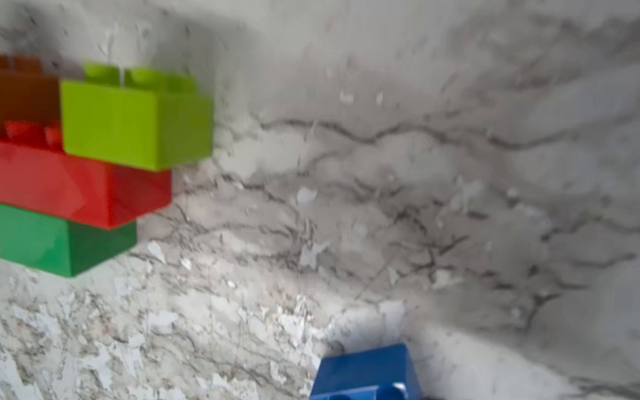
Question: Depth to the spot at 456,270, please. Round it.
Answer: 0.12 meters.

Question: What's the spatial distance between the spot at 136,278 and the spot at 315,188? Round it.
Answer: Close to 0.08 meters.

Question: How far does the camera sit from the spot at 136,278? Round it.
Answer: Looks like 0.14 meters.

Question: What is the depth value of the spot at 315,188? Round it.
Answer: I'd estimate 0.12 meters.

